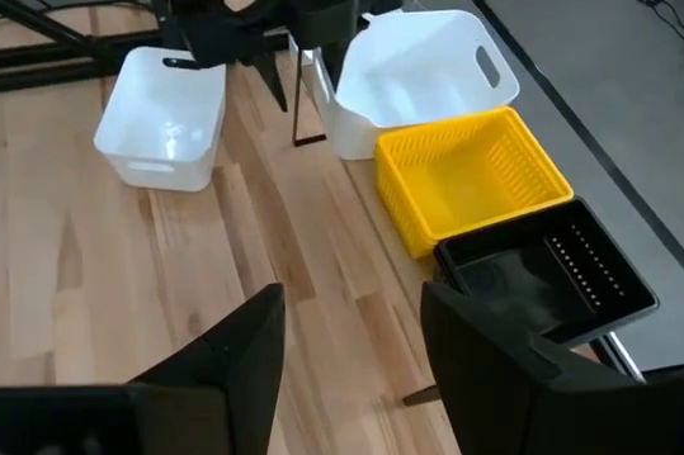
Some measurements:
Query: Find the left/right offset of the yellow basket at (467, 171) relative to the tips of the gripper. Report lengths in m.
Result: Right by 0.146 metres
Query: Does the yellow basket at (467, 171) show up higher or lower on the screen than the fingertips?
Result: Higher
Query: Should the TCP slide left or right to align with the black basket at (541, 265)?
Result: Right
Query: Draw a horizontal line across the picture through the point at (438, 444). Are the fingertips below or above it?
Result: Above
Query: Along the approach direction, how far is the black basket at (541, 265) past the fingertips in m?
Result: 0.259 metres
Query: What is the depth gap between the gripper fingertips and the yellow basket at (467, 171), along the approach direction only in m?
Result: 0.338 metres
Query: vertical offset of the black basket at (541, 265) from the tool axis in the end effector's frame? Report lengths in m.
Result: Down by 0.113 metres
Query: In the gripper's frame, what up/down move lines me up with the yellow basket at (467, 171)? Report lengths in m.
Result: Down by 0.039 metres
